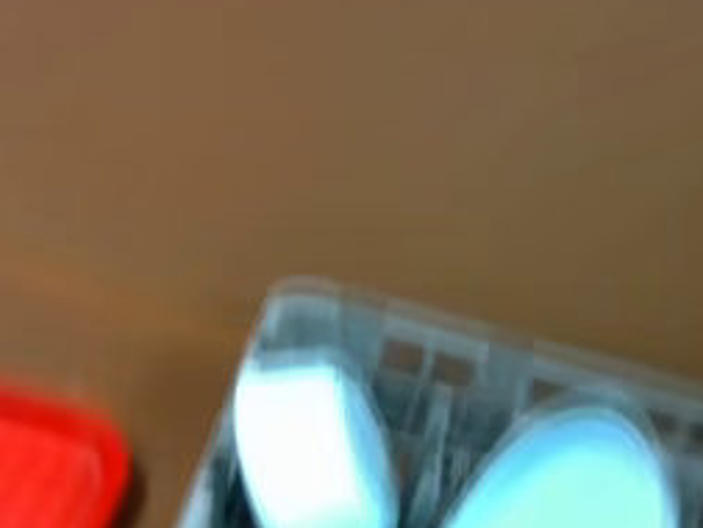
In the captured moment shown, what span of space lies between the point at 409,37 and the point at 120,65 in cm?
17.8

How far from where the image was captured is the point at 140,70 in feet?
1.829

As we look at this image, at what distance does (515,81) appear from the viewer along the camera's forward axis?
50.8 centimetres

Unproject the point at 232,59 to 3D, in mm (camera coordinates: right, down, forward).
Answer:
(-69, -118, 539)

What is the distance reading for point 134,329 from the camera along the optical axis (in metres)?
0.634

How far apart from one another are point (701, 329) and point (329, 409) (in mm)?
282

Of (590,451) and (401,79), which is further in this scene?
(401,79)

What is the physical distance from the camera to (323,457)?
1.367 ft

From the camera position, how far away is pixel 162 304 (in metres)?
0.658

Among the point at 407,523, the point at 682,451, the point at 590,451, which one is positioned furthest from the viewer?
the point at 682,451

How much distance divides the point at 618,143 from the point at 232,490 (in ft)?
0.949

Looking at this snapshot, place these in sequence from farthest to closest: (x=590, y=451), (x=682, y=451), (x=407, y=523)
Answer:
(x=682, y=451) > (x=407, y=523) > (x=590, y=451)

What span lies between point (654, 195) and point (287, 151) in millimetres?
223

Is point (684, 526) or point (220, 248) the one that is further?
point (220, 248)

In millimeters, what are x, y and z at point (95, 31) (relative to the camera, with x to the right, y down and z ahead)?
(-150, -136, 548)

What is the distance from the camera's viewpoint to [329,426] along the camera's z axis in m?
0.422

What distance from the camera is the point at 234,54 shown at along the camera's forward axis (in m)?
0.536

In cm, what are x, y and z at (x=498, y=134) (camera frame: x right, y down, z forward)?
(8.7, -7.5, 53.0)

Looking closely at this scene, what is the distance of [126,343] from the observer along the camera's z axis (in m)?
0.622

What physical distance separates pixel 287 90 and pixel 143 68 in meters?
0.089

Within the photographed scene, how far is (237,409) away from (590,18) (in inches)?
10.75

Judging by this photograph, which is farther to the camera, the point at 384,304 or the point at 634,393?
the point at 384,304

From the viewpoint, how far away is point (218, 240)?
61.8 centimetres
